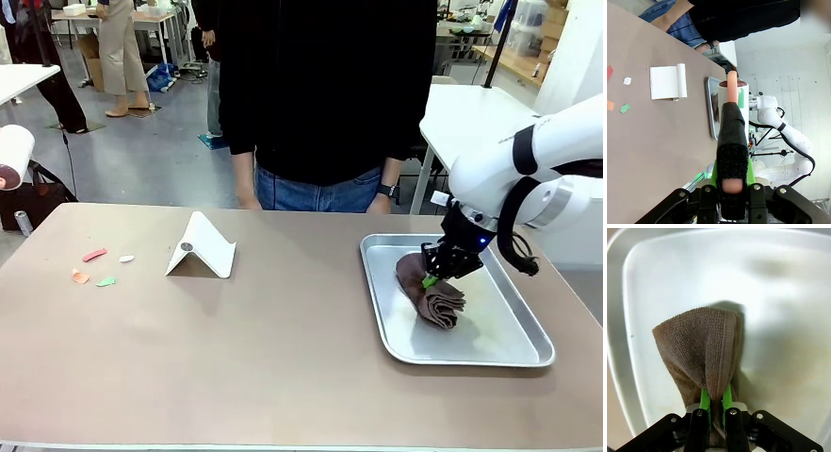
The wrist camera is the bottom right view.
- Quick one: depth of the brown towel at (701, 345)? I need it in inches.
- About 5.0 inches.
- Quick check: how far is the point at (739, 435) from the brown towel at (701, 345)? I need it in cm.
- About 7.1 centimeters.
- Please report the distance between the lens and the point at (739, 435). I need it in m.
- About 0.079 meters.
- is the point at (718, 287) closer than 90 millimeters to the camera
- No.
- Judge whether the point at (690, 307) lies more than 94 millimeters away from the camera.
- Yes.
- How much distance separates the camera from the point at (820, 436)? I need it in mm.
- About 153 millimeters.
